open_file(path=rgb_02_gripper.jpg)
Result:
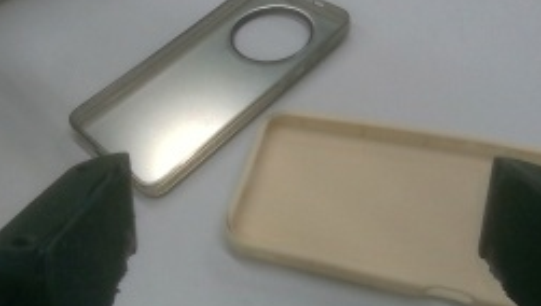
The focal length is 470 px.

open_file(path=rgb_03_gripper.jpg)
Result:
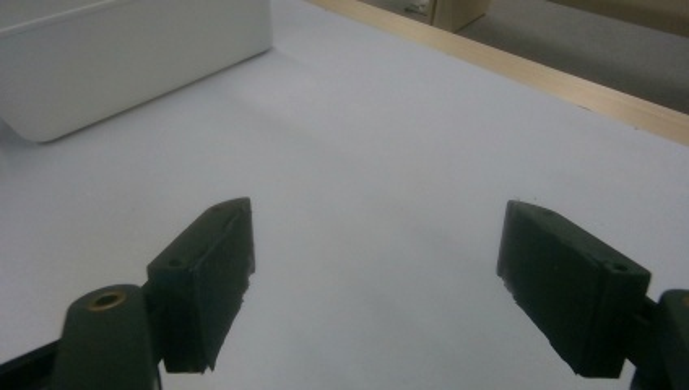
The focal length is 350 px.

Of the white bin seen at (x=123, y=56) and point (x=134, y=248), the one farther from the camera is the white bin seen at (x=123, y=56).
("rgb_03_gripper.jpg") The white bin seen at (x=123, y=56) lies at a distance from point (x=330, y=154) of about 20.4 cm.
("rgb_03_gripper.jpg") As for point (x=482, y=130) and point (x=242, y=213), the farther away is point (x=482, y=130).
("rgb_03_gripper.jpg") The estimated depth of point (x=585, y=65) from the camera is 170.0 cm.
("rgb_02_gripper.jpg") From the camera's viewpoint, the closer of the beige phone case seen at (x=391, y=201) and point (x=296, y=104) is the beige phone case seen at (x=391, y=201).
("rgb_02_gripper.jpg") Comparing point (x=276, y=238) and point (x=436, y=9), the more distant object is point (x=436, y=9).
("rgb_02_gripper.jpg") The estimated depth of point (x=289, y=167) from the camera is 23.7 cm.
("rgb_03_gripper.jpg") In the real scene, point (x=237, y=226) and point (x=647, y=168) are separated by 33.1 cm, point to point.
